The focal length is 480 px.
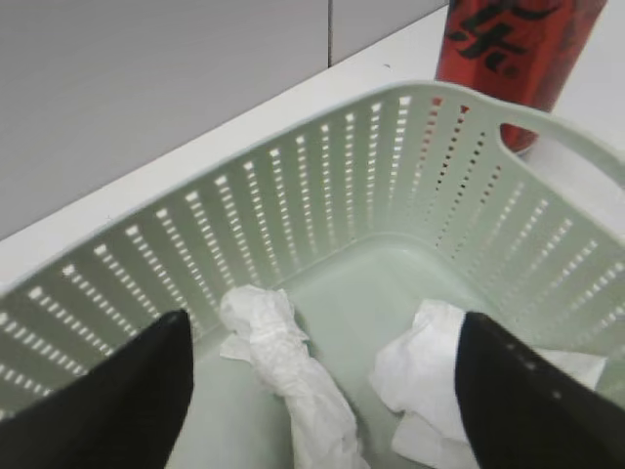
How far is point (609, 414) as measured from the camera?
7.5cm

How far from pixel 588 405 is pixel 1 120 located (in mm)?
281

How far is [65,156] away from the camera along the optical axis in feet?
0.913

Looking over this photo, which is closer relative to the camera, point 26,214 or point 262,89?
point 26,214

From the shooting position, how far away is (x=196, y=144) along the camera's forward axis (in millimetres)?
296

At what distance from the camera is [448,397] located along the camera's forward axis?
0.648 feet

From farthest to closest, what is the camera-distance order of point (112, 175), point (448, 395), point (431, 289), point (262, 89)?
point (262, 89) > point (112, 175) > point (431, 289) > point (448, 395)

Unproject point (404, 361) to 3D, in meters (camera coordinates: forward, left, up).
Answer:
(0.208, -0.039, -0.061)

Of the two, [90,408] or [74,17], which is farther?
[74,17]

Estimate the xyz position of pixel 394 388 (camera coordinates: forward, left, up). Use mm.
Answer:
(205, -33, -71)

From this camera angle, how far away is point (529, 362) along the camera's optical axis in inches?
3.60

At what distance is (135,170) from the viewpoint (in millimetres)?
297

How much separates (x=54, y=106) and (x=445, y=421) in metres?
0.250

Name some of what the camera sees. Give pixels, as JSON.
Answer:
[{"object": "basket floor", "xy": [392, 283]}]

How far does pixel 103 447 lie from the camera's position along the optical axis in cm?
7.5

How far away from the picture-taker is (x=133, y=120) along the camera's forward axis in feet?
0.931

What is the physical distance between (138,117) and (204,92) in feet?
0.141
